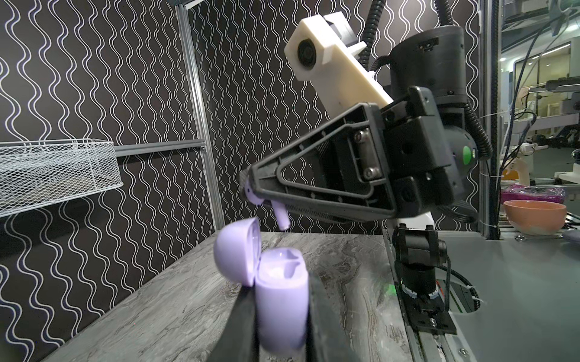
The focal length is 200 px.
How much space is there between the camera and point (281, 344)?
62 mm

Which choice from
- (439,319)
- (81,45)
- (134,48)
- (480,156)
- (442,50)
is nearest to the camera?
(442,50)

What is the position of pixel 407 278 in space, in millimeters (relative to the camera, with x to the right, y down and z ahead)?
(261, 217, 430)

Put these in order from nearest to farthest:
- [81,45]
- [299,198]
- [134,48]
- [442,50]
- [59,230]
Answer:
[299,198], [442,50], [59,230], [81,45], [134,48]

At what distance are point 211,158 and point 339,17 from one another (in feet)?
2.96

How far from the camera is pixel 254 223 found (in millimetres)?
86

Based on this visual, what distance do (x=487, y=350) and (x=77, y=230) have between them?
90.3 cm

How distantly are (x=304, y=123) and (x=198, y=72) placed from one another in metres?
0.55

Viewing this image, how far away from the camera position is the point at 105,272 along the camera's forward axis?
1.883ft

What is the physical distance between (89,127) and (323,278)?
2.498 feet

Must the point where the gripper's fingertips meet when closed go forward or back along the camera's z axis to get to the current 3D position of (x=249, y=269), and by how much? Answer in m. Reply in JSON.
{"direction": "back", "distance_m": 0.022}

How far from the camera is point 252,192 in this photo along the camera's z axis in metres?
0.10

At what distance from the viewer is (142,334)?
1.479 feet

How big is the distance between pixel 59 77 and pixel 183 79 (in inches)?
16.32

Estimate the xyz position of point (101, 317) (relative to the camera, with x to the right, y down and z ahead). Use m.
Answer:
(-0.467, 0.355, 0.517)

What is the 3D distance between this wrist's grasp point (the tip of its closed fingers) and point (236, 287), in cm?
54.4

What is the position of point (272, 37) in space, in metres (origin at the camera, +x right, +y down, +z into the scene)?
(-0.046, -0.461, 0.757)

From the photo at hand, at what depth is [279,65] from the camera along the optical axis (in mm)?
768

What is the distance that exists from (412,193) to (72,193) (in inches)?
23.58

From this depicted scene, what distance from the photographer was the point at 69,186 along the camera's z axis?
0.42m

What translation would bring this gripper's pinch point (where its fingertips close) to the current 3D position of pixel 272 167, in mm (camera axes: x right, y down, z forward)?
(-6, -52, 12)

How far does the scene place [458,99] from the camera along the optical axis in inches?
6.57

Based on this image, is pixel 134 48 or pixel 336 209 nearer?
pixel 336 209

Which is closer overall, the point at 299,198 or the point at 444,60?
the point at 299,198

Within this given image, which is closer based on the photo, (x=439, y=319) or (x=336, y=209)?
(x=336, y=209)

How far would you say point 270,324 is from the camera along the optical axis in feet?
0.21

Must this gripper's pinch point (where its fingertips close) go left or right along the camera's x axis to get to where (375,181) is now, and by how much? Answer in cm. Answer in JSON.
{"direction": "right", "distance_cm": 5.2}
